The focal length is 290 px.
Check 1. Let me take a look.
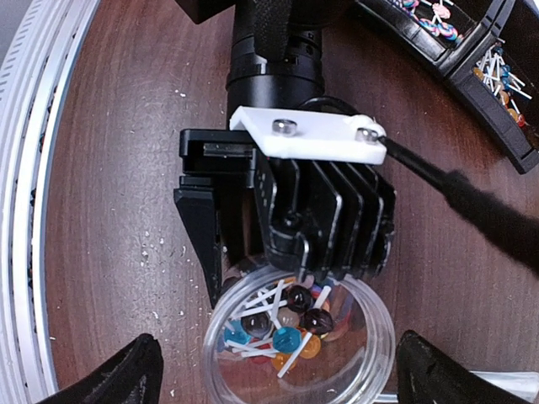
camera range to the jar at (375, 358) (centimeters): 8.5
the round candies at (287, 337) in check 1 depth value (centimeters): 12.7
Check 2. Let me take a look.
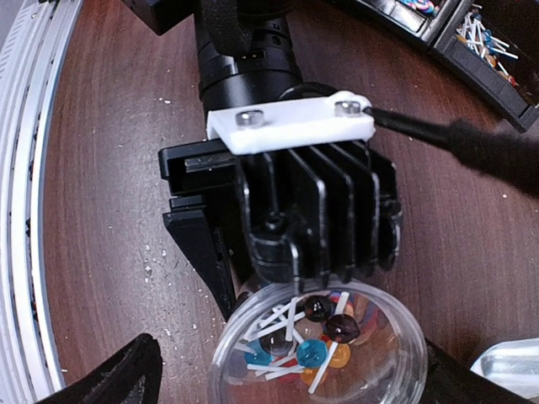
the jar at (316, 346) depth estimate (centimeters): 11.4
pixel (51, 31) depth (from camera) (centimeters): 22.9
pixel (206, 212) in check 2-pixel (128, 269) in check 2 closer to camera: pixel (206, 212) in check 2
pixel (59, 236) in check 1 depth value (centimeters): 19.5
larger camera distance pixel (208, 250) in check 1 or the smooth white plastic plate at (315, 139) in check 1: pixel (208, 250) in check 1
